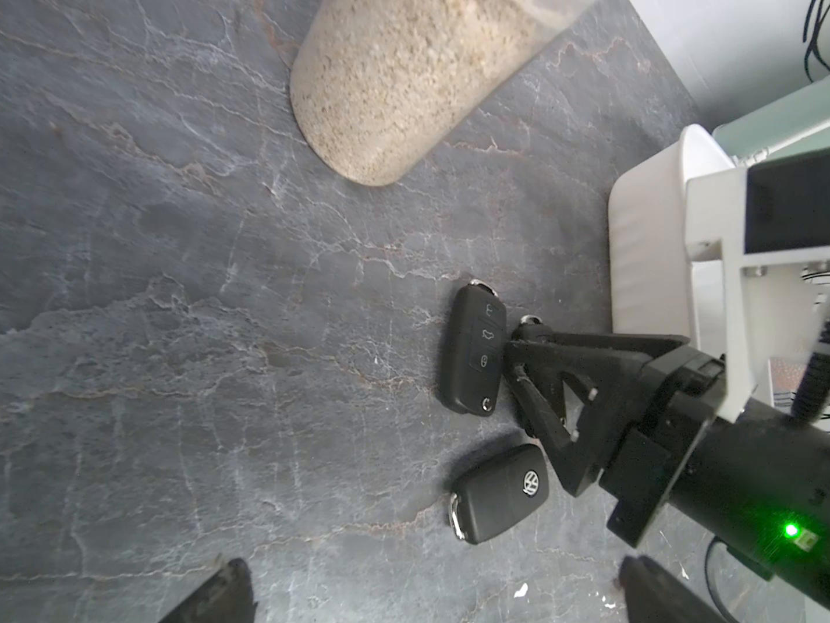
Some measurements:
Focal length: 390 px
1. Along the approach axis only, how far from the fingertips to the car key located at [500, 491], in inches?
about 3.4 in
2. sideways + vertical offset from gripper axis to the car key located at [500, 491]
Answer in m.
right 0.033 m, down 0.061 m
